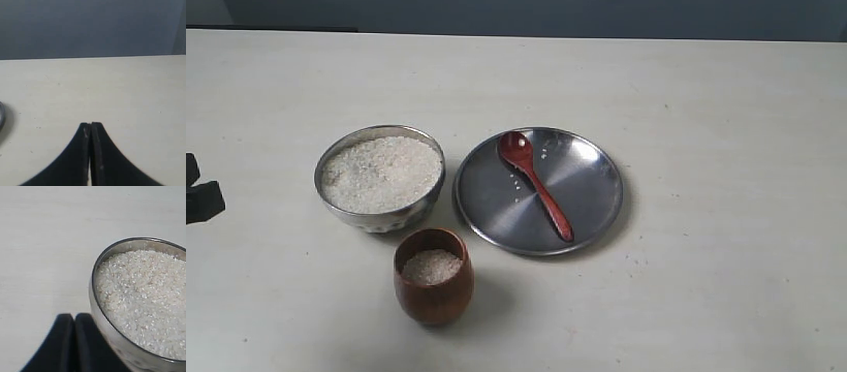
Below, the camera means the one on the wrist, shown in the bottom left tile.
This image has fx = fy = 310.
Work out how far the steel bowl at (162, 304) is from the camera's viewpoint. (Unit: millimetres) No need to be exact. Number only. 303
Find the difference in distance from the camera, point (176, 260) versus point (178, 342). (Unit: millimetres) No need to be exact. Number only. 64
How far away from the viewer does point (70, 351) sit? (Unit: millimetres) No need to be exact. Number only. 91
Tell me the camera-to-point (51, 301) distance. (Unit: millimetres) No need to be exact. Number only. 328
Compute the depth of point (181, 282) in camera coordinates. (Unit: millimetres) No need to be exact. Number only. 320
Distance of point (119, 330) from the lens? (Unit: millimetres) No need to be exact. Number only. 253
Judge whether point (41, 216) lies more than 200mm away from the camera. yes
